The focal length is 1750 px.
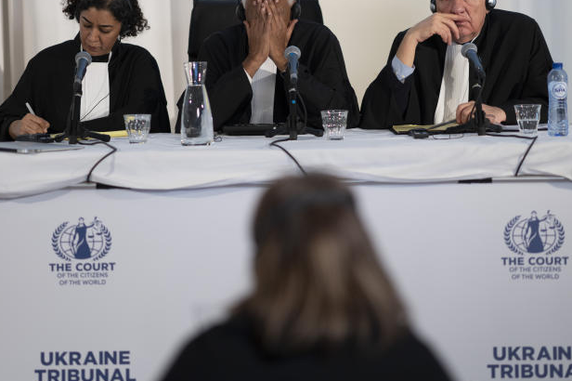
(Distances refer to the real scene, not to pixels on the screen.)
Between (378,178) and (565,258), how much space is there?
23.4 inches

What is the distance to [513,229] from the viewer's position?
16.8 feet

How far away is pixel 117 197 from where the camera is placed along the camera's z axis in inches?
202

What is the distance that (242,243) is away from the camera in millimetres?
5162

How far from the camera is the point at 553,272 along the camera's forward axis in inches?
201

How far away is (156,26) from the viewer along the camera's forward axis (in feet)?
29.6

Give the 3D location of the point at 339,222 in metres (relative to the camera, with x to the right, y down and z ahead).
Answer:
(0.06, 0.03, 1.85)

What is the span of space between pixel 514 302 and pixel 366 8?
451cm

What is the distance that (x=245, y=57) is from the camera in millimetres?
7204

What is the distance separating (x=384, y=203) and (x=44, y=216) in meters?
1.00

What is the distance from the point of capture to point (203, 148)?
532cm

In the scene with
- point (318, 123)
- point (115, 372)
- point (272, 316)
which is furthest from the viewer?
point (318, 123)

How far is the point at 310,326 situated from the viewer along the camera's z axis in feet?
5.98

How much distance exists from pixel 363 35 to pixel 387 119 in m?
2.73

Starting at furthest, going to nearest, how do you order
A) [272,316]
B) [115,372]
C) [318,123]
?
[318,123] > [115,372] > [272,316]

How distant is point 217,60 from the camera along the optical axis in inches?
285

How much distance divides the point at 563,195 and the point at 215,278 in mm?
1044

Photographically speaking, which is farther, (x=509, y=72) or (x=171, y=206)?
(x=509, y=72)

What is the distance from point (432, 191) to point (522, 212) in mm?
270

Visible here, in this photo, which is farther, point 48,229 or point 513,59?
point 513,59

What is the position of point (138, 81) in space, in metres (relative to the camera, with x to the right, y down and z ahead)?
(-0.60, -0.45, 7.20)

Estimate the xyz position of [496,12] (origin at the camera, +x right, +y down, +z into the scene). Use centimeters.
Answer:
(87, -73, 721)

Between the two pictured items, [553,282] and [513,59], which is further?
[513,59]
